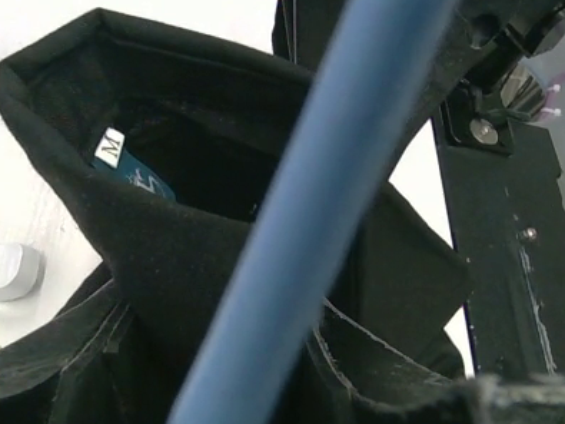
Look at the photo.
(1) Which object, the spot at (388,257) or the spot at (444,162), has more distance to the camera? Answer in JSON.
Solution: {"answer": "spot at (444,162)"}
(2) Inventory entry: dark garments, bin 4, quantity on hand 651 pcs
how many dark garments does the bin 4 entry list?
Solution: The entry lists 651 pcs on hand.
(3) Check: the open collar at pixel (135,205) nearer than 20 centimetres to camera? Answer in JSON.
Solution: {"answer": true}
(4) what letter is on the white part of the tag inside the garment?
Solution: It's marked with a black letter M.
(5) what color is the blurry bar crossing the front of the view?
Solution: blue
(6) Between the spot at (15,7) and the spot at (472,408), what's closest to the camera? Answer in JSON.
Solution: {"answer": "spot at (472,408)"}
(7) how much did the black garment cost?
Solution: can't tell from the photo
